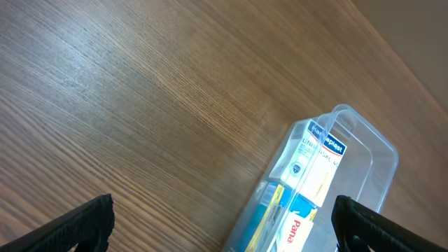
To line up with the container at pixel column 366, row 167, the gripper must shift right.
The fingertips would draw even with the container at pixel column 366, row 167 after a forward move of 8.6 in.
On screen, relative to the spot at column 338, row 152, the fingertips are lower.
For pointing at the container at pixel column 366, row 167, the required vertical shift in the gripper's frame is down.
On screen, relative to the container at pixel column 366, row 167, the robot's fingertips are lower.
